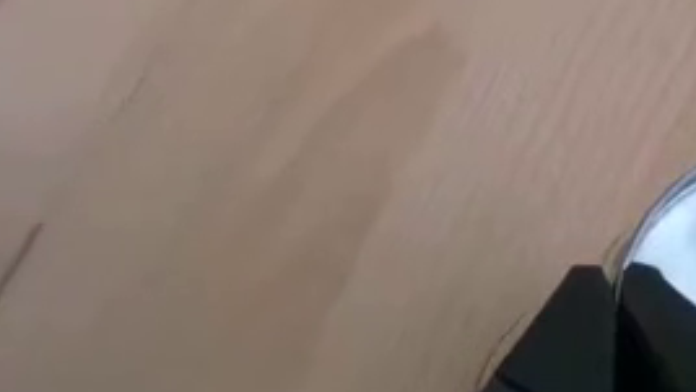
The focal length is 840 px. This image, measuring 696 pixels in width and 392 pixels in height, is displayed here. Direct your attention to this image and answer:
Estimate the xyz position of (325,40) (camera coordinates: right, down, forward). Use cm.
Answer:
(-0.5, -4.2, 23.3)

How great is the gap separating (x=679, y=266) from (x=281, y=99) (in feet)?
0.453

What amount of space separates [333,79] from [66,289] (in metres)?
0.083

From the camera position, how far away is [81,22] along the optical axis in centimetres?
29.0

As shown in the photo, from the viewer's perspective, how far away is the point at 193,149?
0.231 m

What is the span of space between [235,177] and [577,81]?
9.5 cm

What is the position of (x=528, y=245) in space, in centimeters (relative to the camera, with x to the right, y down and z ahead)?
(4.8, 1.3, 22.0)

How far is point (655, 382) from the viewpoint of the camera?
0.247ft

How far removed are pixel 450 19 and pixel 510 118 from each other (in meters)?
0.032

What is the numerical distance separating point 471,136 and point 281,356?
0.243 feet

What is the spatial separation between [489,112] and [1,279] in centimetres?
15.4

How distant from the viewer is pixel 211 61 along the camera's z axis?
9.22 inches

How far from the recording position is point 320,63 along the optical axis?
0.232 meters

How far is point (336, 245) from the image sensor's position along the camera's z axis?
224 mm

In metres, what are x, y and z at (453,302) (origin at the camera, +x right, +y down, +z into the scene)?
(0.028, 0.028, 0.219)

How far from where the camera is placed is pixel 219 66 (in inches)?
9.20

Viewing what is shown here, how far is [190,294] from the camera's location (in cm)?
22.5

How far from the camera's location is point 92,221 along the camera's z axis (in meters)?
0.229
